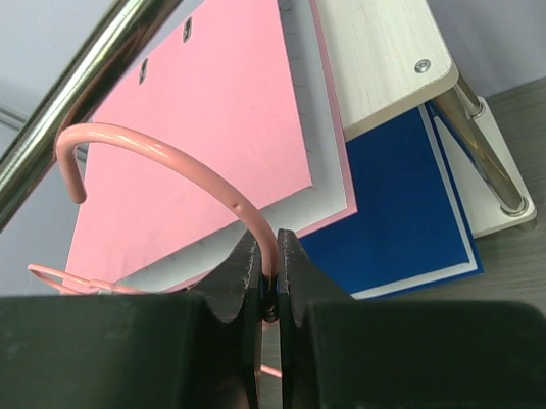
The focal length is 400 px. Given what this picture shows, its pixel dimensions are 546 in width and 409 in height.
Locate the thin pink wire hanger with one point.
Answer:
[155, 145]

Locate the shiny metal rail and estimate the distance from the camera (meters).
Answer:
[94, 66], 0.083 meters

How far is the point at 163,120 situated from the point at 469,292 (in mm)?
451

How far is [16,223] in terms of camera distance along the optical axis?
2.651ft

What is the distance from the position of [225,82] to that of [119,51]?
26.4 cm

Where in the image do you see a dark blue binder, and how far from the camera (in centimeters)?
(400, 209), 51.3 centimeters

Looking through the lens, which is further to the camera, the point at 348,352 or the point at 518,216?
the point at 518,216

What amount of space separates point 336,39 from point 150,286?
0.306 meters

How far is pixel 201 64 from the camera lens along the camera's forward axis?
0.374 metres

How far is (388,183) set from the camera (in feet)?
1.758

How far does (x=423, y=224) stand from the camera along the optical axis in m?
0.488

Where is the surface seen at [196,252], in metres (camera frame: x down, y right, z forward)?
(0.045, -0.072, 0.381)

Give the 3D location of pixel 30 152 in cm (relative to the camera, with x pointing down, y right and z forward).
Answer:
(-1.2, -5.6, 9.2)

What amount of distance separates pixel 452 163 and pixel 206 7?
38.3 cm

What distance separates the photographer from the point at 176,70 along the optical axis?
40.7cm

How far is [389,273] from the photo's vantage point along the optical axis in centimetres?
49.9

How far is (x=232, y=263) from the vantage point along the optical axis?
4.15 inches

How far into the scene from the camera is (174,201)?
12.94 inches

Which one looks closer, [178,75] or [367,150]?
[178,75]

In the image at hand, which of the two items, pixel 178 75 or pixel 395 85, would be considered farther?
pixel 178 75
